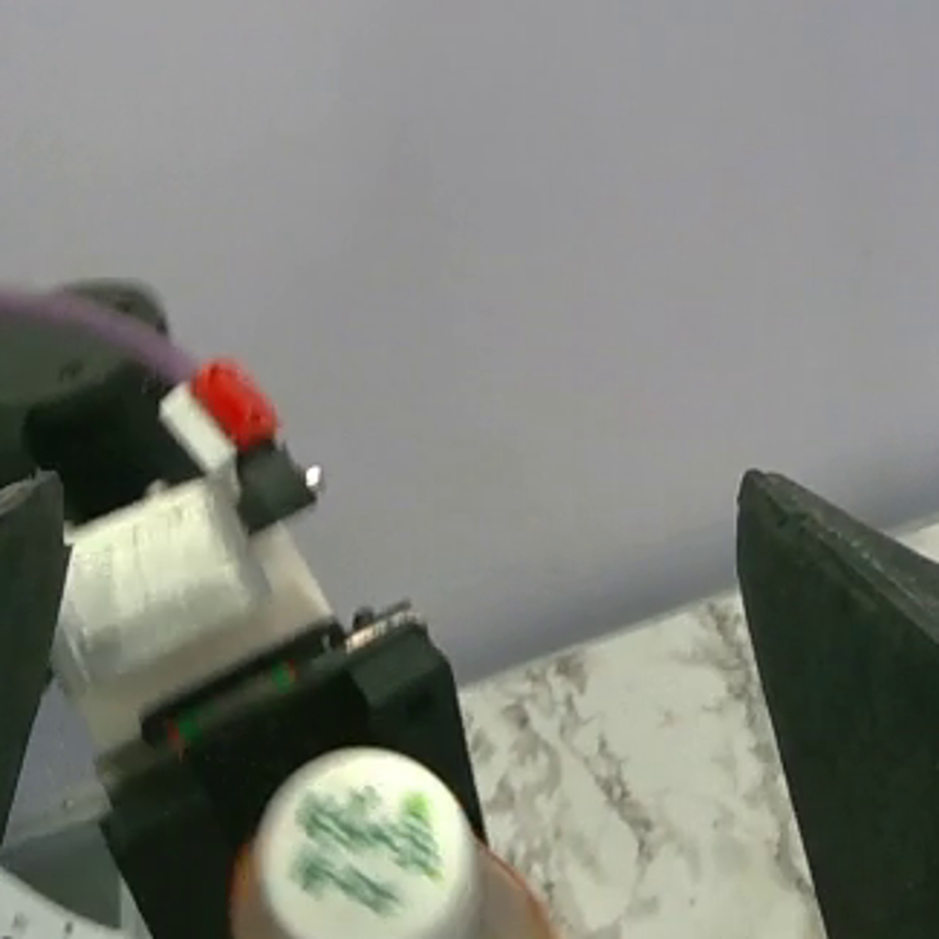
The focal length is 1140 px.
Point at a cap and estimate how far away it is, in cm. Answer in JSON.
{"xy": [365, 850], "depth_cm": 15.7}
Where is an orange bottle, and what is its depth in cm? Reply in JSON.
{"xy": [385, 925], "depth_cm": 15.2}
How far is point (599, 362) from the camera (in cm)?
79.5
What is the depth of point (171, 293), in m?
0.694
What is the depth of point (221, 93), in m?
0.645
